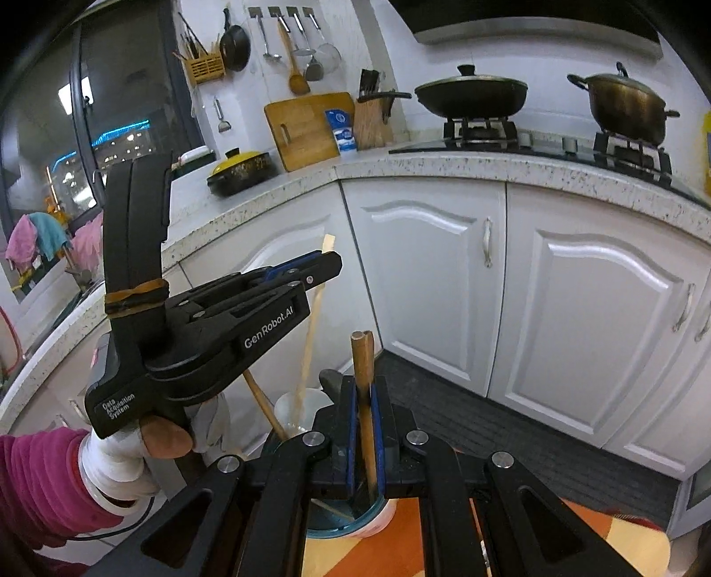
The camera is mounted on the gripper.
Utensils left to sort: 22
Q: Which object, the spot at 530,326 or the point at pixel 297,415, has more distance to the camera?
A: My answer is the spot at 530,326.
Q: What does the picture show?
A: Two black grippers are in use in a kitchen with white cabinets, one of them at a wooden handle in a container of utensils.
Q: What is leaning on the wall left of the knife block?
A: A wooden cutting board
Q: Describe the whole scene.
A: A kitchen with white cabinets and a speckled light countertop is seen from a gripper, with a second black gripper held by a person in a pink sleeve at the left. Pots and pans sit on the counter and stove, and utensils hang on the wall beside a dark window. In the foreground, the near gripper's jaws are around a wooden handle above a container of utensils.
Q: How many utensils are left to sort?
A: There are 22 utensils left to sort.
